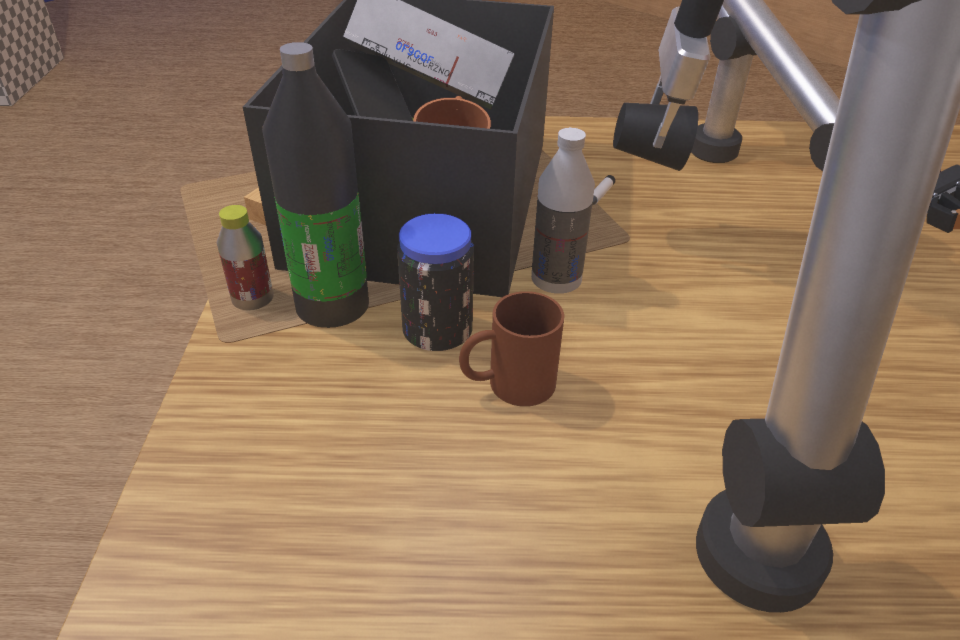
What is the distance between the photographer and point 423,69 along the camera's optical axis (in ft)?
3.17

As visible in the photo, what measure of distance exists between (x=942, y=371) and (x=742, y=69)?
0.52 meters

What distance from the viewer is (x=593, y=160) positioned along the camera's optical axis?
1.19 m

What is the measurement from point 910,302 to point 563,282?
0.43 meters

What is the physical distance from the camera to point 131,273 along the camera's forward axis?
6.579 feet

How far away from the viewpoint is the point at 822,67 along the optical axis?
10.338 feet

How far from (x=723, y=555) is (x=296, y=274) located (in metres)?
0.52

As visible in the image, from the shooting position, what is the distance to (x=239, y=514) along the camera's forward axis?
2.240 feet

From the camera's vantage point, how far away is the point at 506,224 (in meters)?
0.85

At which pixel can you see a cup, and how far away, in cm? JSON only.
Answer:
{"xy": [645, 128], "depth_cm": 90.6}

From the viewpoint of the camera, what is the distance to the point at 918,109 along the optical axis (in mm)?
416

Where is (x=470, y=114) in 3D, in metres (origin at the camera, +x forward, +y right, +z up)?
(0.905, -0.011, 0.247)

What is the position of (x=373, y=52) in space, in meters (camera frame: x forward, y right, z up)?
(0.984, -0.139, 0.350)

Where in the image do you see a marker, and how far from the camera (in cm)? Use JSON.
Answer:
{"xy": [603, 188], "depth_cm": 109.4}

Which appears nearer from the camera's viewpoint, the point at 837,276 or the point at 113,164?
the point at 837,276

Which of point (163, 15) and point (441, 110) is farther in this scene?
point (163, 15)

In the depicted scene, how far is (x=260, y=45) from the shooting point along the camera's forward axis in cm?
321.7

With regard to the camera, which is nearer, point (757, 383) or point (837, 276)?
point (837, 276)

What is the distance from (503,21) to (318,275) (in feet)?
1.71
